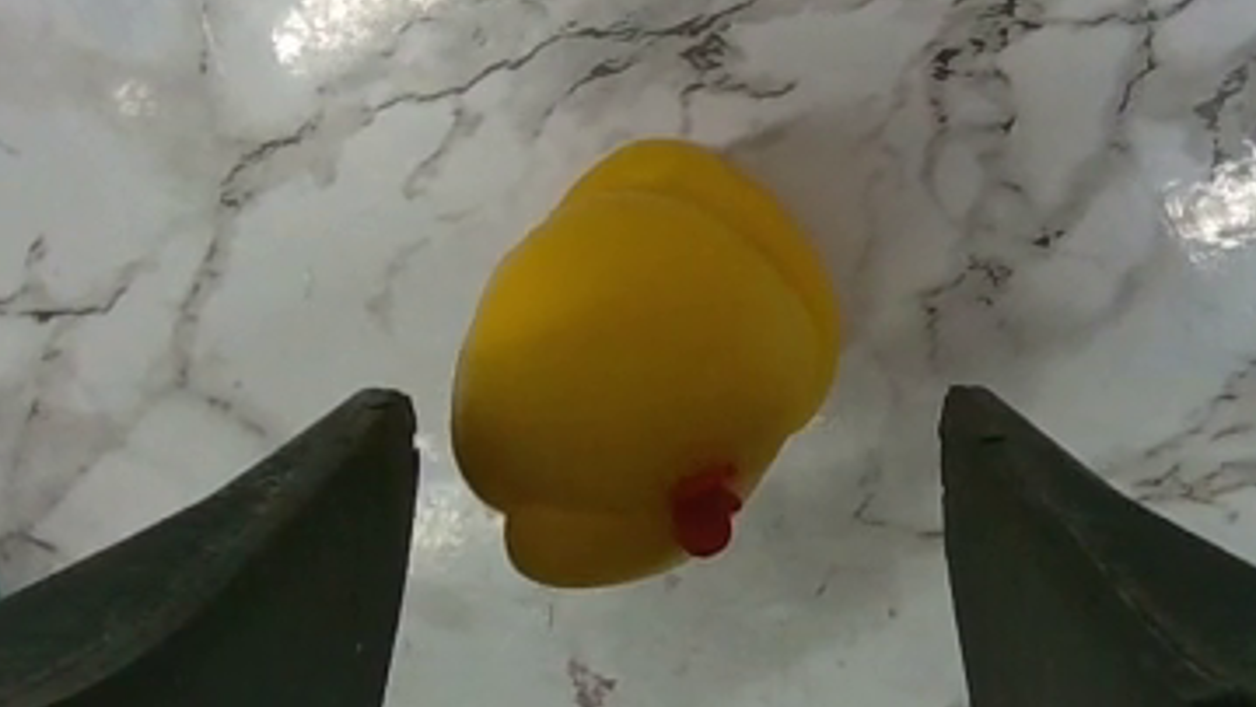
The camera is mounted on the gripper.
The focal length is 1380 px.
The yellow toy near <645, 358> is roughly 0.03 metres across.
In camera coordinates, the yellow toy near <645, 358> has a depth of 0.13 metres.
